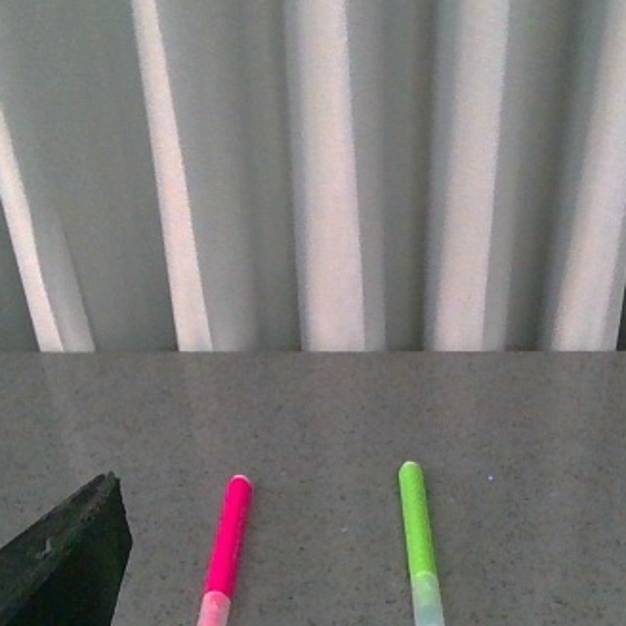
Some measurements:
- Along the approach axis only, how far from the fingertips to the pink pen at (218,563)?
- 23.5 centimetres
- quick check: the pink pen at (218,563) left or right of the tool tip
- left
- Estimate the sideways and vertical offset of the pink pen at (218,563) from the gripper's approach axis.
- left: 9.2 centimetres, down: 26.6 centimetres
